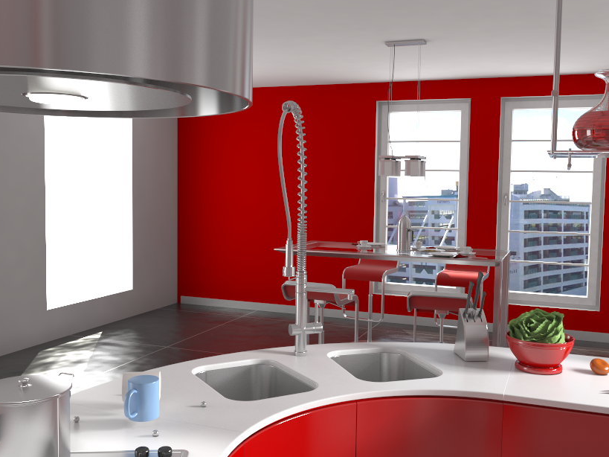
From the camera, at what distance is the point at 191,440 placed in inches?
64.4

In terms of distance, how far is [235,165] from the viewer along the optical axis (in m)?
7.79

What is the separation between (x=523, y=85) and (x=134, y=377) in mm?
5773

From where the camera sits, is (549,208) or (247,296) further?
(247,296)

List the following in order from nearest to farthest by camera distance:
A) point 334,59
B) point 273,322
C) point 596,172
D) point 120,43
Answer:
point 120,43, point 334,59, point 596,172, point 273,322

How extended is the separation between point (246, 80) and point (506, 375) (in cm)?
159

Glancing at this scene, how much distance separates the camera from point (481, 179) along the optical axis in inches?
266

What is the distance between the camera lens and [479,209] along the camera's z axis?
6783 millimetres

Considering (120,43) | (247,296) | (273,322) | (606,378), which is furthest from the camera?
(247,296)

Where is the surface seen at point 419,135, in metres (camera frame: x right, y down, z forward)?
(1.24, -1.01, 7.09)

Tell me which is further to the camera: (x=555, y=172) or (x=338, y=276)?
(x=338, y=276)

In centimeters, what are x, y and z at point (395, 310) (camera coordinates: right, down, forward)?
(99, 89, 718)

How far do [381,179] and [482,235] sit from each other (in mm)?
1259

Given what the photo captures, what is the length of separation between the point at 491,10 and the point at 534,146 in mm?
2891

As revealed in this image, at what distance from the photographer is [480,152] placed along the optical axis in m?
6.75

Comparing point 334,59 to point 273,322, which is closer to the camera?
point 334,59

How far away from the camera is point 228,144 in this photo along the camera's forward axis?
25.6ft

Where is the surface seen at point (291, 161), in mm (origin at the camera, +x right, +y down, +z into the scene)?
(-144, -759, 7522)

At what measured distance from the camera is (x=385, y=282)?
7.33 metres

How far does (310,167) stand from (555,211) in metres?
2.65

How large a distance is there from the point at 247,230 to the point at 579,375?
580cm

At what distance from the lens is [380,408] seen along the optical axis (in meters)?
2.04

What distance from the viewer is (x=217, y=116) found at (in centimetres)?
784
